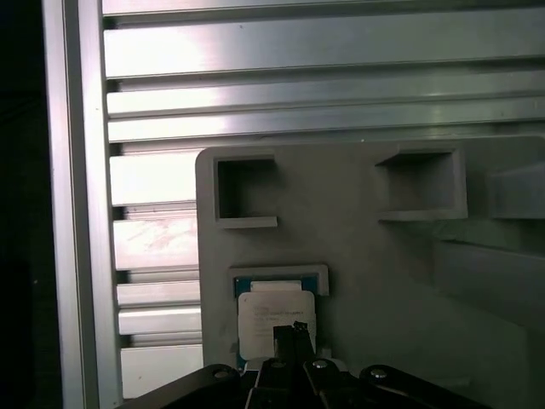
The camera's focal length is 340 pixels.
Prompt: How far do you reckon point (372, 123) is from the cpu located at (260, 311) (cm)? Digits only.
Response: 13.3

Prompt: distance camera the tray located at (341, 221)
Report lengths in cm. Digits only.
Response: 20.4

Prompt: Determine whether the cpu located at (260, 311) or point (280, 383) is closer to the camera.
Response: point (280, 383)

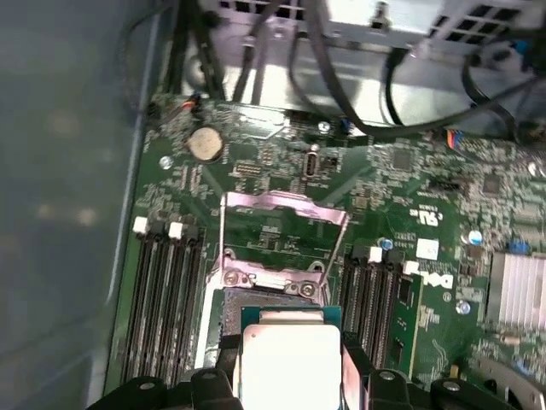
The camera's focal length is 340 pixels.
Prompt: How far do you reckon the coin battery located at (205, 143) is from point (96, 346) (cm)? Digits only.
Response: 13.3

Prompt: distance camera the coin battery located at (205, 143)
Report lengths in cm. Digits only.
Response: 20.6

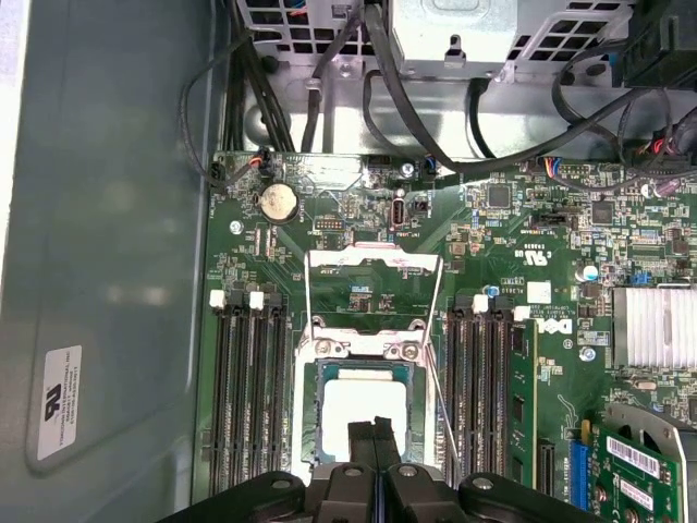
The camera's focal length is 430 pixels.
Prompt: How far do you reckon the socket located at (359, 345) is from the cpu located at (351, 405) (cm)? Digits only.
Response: 3.1

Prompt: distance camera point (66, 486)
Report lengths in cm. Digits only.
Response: 12.9

